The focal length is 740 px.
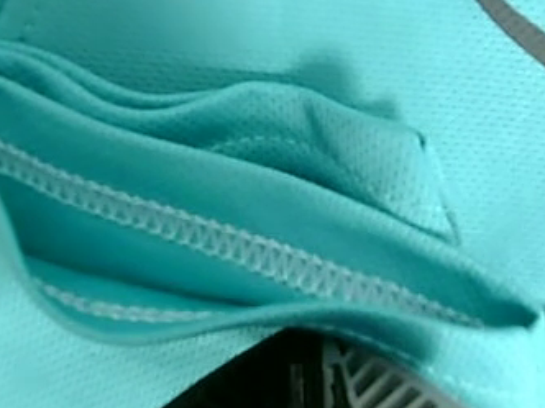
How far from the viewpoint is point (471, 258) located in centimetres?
12.5

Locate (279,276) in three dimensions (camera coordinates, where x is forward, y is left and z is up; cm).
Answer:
(12.0, -0.1, -1.2)

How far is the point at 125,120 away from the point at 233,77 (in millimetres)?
19

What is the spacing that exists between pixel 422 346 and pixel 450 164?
0.099 ft

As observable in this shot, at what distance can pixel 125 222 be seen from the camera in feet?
0.406

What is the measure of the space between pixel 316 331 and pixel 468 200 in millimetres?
34

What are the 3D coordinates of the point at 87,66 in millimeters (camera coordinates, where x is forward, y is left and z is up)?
(124, 29, 22)

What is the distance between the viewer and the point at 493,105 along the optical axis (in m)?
0.118

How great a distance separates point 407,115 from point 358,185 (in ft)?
0.046

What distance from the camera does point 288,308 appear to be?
0.395 feet

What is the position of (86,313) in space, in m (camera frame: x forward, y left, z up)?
(0.124, 0.030, -0.018)

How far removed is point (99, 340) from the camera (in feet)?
0.409

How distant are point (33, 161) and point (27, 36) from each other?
0.020m

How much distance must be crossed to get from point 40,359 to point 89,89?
47 mm

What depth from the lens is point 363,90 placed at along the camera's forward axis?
0.120 m

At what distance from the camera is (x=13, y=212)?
12.6cm

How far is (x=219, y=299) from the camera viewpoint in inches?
4.92

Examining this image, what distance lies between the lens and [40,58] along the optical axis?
123mm
